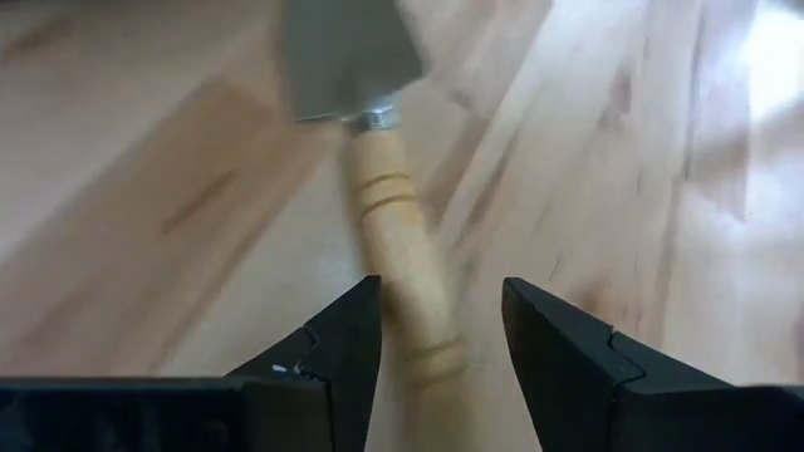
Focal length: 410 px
<question>Would the gripper still be short of the wooden-handled trowel after advancing 7 inches in the direction it points?</question>
<answer>Nope.</answer>
<question>Along the line the hand is pointing, how far ahead of the fingertips does the wooden tool handle at 400,251 lie, in inches? Digits only.</question>
<answer>0.6</answer>
<question>Is the arm lined up on the wooden-handled trowel, give or take 2 inches?</question>
<answer>Nope.</answer>
<question>Relative to the hand, does the wooden tool handle at 400,251 fall on the left or right?</question>
<answer>left</answer>
